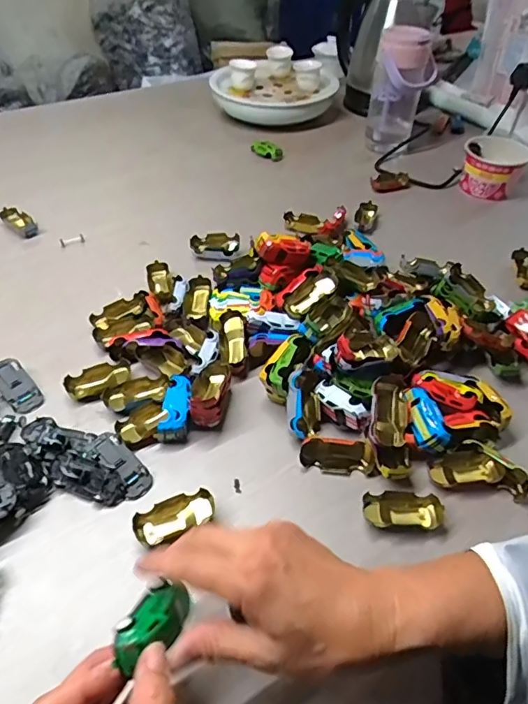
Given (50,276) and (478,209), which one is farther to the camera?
(478,209)

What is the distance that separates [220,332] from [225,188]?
0.365 metres

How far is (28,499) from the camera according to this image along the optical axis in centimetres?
40.6

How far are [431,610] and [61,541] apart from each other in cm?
28.2

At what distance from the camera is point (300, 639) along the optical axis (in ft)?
0.862

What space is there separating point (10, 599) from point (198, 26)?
2.431 meters

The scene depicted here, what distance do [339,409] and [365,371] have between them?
0.055 meters

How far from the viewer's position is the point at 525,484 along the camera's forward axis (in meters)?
0.416

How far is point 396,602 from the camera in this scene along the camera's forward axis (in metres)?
0.282

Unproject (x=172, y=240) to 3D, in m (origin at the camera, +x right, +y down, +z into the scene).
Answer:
(-0.127, -0.154, 0.687)

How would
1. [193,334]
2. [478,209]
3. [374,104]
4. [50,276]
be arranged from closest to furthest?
[193,334] < [50,276] < [478,209] < [374,104]

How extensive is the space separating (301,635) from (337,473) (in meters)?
0.190

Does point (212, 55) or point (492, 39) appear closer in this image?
point (492, 39)

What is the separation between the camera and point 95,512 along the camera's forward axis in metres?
0.414

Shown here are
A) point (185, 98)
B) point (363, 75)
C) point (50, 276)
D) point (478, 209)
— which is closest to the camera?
point (50, 276)

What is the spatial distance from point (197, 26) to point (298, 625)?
247.8 cm

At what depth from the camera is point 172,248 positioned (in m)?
0.674

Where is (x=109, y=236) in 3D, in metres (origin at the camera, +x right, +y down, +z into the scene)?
(-0.218, -0.163, 0.701)

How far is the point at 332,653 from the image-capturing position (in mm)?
261

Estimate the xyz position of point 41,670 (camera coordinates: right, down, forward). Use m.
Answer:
(-0.150, 0.215, 0.335)

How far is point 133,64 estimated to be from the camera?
80.67 inches

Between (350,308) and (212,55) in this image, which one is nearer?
(350,308)

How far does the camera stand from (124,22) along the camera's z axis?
2019 mm
